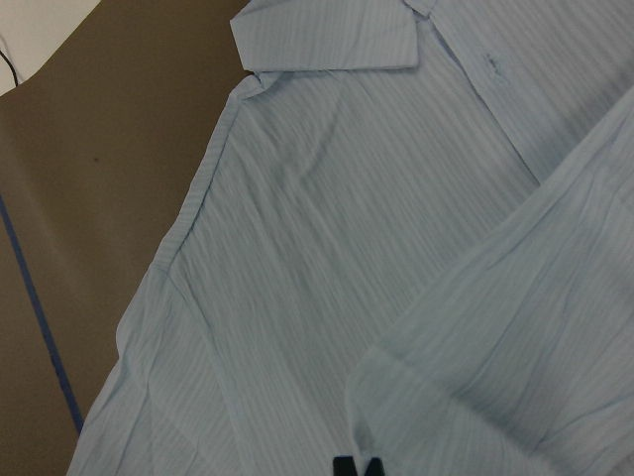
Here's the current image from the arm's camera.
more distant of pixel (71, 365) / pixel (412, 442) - pixel (71, 365)
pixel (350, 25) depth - 29.2 centimeters
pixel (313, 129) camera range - 29.9 centimeters
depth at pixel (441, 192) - 26.3 centimeters
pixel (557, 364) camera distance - 23.2 centimeters
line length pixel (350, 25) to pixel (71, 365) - 33.9 centimeters
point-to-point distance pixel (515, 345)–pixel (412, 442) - 7.3 centimeters
